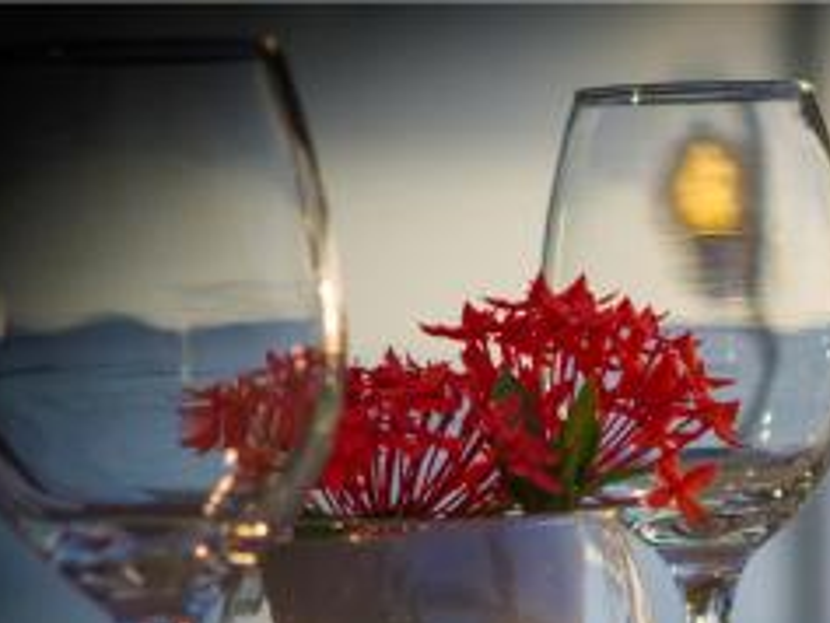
### what is distance between the clear drinking glass at (782, 355) and the flower arrangement at (492, 411)
No need to be exact. Tell me briefly.
Looks like 5 in.

### Verify: the spot at pixel (68, 533) has smaller depth from the camera than the clear drinking glass at (782, 355). (Y/N)
Y

### From the camera, how far is the flower arrangement? No need to be exact. Answer in a sentence.
The camera is 34 in from the flower arrangement.

